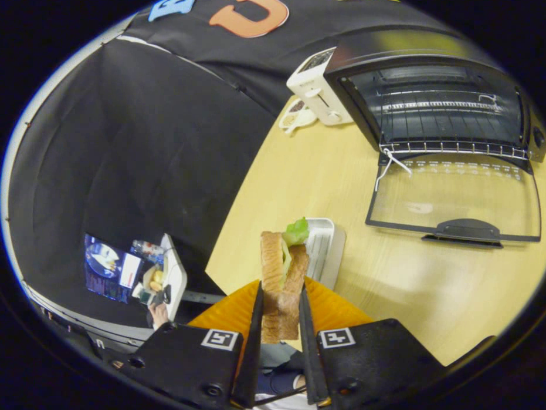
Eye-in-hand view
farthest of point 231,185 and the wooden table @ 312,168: point 231,185
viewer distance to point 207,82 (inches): 27.9
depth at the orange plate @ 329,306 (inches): 3.7
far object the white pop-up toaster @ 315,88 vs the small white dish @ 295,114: small white dish
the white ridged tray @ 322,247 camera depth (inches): 11.5
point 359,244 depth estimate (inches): 10.3
